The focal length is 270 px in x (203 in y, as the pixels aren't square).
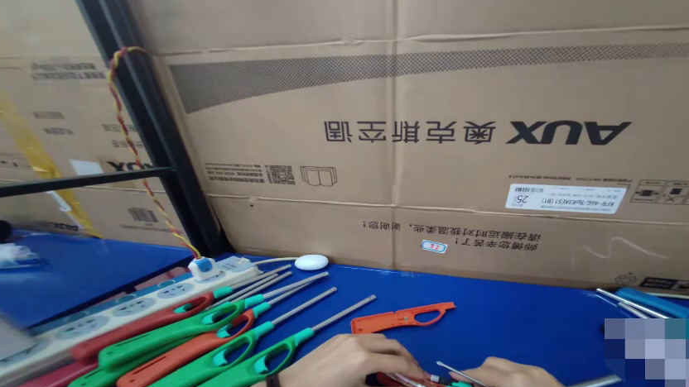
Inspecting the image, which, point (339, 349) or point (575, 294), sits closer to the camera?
point (339, 349)

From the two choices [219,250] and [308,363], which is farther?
[219,250]

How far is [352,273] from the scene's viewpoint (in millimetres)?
473

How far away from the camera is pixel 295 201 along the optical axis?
0.494m

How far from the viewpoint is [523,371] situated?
6.33 inches

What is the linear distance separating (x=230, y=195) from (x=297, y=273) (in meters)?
0.225

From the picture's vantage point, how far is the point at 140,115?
1.692 feet

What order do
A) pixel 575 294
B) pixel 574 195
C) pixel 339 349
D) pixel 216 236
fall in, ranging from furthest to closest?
pixel 216 236 > pixel 575 294 > pixel 574 195 > pixel 339 349

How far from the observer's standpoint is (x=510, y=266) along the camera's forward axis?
38.2 centimetres

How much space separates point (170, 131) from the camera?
52.5 cm

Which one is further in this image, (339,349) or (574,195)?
(574,195)

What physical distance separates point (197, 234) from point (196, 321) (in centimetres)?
26.7

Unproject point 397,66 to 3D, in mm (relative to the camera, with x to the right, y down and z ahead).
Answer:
(71, -202, 355)

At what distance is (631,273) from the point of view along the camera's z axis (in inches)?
12.34

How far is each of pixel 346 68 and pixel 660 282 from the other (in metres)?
0.635

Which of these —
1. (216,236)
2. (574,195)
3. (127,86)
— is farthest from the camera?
(216,236)

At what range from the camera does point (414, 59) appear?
1.129 ft

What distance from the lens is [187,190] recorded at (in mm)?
557

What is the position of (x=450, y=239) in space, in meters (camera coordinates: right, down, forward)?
(0.177, 0.102, 0.406)

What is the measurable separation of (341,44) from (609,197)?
430mm

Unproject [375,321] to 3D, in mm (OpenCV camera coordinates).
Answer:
(41, 232, 332)

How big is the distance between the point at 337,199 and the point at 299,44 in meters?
0.268

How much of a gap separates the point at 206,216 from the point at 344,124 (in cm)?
37.0
